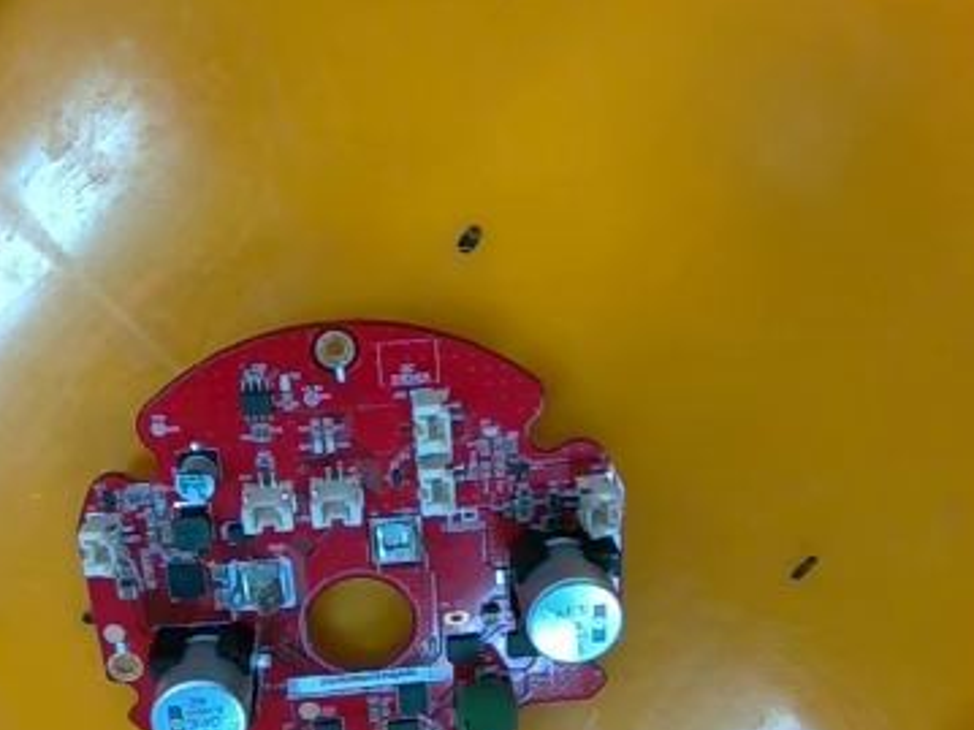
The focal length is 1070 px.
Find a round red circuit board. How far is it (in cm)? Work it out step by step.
Position in the image: (351, 554)
Edge pixels: (76, 536), (623, 577)
Size in pixels = sqrt((623 - 76)^2 + (577 - 536)^2) = 549 px
Real size: about 8.9 cm
Depth = focal length * real size / size in pixels = 1070 * 8.9 / 549 = 17.3 cm
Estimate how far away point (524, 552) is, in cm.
17.7
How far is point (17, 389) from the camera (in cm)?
18.1
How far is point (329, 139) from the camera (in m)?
0.173
